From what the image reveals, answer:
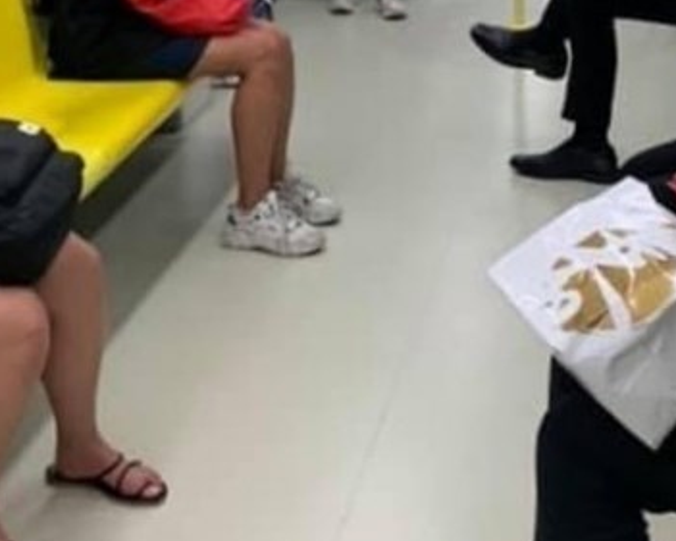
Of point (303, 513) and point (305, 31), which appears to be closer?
point (303, 513)

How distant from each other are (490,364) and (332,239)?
96 cm

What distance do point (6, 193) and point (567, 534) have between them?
1.14 meters

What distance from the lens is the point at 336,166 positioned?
5628 mm

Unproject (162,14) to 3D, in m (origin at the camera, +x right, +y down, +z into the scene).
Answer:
(-0.45, -0.65, 4.78)

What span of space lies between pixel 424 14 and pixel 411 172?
221 cm

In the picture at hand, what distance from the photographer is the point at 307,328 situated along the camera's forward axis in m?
4.40

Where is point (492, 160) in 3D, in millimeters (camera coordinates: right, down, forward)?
(463, -330, 5649)

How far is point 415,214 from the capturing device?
16.9 ft

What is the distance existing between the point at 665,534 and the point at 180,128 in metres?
3.03

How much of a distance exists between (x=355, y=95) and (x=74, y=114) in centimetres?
204

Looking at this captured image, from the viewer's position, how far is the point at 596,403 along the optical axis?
7.86 ft

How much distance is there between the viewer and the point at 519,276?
238 centimetres

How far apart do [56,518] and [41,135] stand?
28.9 inches

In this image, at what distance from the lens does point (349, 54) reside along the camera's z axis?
6.98 metres

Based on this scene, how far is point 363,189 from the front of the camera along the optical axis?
17.7 feet

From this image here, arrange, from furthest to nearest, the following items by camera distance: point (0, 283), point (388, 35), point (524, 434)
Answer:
point (388, 35) → point (524, 434) → point (0, 283)

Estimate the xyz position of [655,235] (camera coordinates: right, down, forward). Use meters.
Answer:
(0.40, -0.04, 2.38)

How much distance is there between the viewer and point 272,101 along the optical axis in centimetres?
488

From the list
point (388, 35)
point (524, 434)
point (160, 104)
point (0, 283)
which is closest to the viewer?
point (0, 283)

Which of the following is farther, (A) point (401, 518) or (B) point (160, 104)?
(B) point (160, 104)

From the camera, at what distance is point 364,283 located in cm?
466

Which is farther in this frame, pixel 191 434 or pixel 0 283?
pixel 191 434
